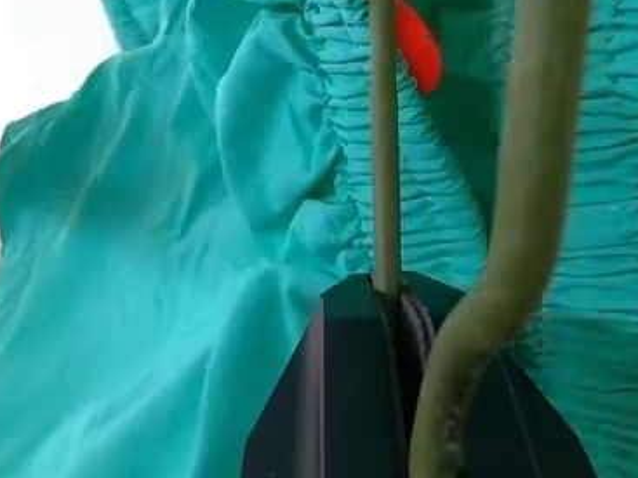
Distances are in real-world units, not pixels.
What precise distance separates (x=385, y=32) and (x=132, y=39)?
0.906 feet

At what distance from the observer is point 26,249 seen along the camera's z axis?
0.290 meters

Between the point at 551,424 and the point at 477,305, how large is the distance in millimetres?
18

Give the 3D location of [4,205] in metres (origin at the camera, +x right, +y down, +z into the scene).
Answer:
(-0.142, -0.015, 0.308)

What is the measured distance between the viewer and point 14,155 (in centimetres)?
30.6

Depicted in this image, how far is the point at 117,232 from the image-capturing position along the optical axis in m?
0.249

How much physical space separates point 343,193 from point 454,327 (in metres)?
0.070

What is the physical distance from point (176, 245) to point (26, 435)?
0.082 metres

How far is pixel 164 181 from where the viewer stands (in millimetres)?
240

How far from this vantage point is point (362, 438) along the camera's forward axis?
6.1cm

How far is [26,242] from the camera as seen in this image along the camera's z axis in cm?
29.2

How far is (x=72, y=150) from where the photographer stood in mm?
288

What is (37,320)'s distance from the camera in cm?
25.4

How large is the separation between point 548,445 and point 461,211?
0.044 m

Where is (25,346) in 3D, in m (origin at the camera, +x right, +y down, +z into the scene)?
(-0.108, 0.040, 0.252)

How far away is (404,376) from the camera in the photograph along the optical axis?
2.85 inches

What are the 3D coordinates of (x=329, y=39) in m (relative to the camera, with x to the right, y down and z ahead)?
(0.002, -0.029, 0.101)
